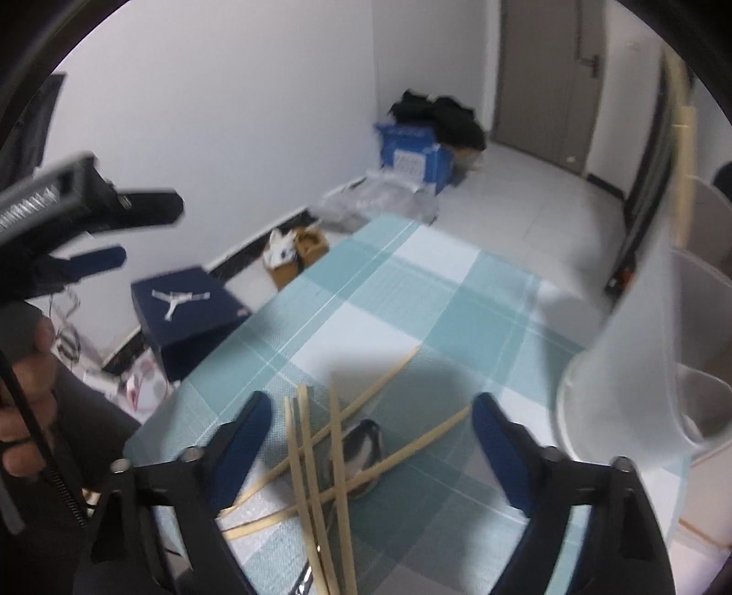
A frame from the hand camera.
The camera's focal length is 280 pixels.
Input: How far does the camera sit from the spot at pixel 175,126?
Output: 47.5 cm
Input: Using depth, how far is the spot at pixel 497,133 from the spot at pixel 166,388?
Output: 270.8 cm
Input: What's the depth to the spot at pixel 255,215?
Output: 85.6 cm
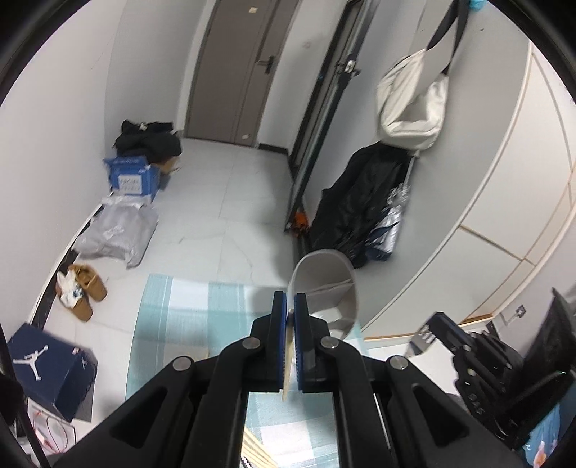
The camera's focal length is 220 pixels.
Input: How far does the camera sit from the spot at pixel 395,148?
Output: 52.0 cm
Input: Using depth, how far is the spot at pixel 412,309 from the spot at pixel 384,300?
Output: 15.1 cm
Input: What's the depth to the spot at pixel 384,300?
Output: 60.3 cm
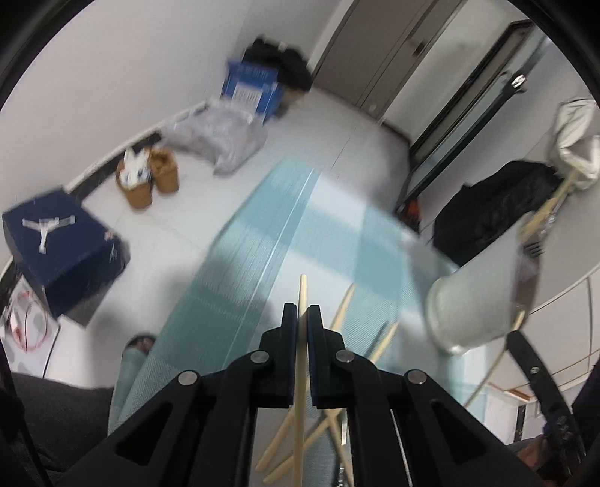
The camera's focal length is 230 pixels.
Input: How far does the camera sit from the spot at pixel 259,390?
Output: 6.5 cm
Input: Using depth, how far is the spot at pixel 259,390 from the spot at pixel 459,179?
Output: 116.9 cm
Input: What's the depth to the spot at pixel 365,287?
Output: 23.9 cm
